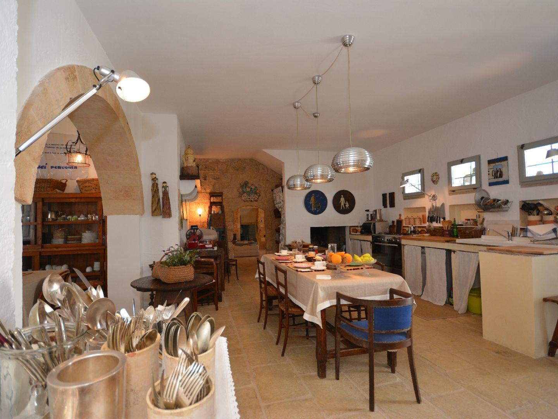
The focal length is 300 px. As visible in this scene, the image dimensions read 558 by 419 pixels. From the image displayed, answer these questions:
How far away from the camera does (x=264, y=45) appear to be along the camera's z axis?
120 inches

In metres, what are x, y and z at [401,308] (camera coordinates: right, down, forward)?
(0.97, 0.79, 2.41)

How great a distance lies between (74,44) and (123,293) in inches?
128

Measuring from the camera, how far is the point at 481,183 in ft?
17.1

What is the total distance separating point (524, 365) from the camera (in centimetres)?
298

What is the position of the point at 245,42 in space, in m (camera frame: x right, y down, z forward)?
(-0.35, -1.67, 2.98)

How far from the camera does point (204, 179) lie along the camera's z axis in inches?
375

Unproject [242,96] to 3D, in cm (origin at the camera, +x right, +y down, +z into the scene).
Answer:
(-54, -164, 435)

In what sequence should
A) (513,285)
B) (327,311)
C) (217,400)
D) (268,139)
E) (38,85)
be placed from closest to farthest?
(217,400) → (38,85) → (513,285) → (327,311) → (268,139)

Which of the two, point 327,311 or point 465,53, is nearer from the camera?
point 465,53

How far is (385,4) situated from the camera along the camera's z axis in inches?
98.9

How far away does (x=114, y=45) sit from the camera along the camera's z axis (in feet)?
9.70

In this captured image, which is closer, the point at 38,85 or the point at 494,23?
the point at 38,85

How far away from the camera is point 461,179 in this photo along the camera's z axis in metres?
5.57

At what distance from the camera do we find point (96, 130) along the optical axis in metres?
3.50

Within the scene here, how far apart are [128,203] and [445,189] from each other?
18.7 ft

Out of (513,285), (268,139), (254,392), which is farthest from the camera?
(268,139)

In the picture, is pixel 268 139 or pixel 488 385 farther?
pixel 268 139

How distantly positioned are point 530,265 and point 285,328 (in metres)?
2.57

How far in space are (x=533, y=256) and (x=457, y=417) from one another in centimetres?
192

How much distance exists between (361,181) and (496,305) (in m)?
5.20

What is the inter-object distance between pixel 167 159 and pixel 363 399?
4.24 meters

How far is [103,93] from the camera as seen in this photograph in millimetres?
2797
